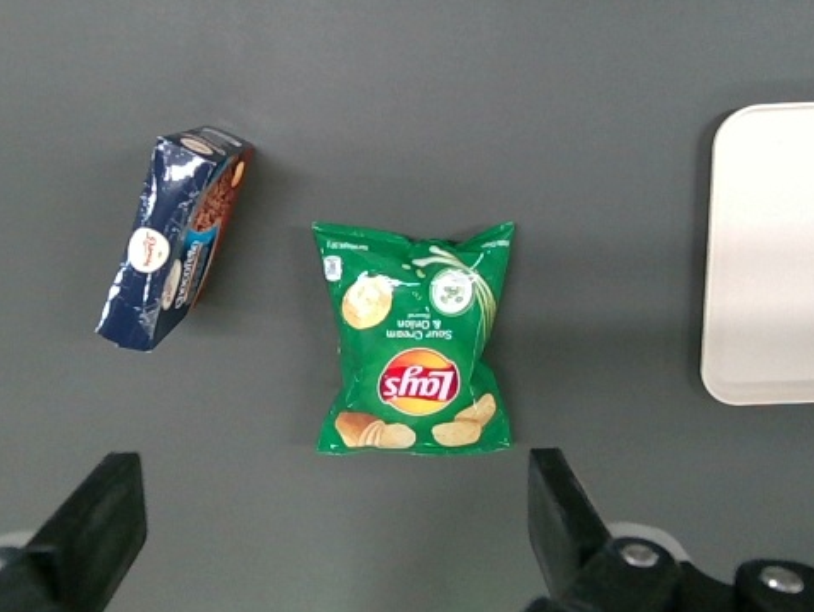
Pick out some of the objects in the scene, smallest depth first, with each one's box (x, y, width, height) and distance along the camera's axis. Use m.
1. dark blue snack box: [95, 126, 159, 225]; 0.448 m
2. green chip bag: [313, 223, 201, 232]; 0.515 m

